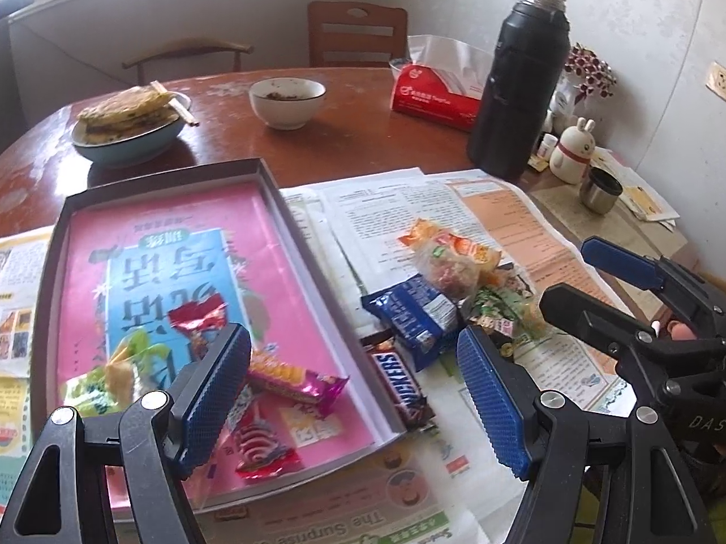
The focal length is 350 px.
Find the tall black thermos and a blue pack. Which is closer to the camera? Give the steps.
Tall black thermos: pixel (520, 88), depth ~ 40.0 cm
Blue pack: pixel (413, 311), depth ~ 26.0 cm
Depths: 26.0 < 40.0
Closer to the camera: blue pack
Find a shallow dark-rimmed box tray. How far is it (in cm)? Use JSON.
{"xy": [274, 190], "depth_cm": 32.7}
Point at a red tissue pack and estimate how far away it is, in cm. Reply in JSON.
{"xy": [435, 96], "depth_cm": 56.5}
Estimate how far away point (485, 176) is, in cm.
47.9
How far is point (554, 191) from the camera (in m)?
0.491
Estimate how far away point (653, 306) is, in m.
0.329
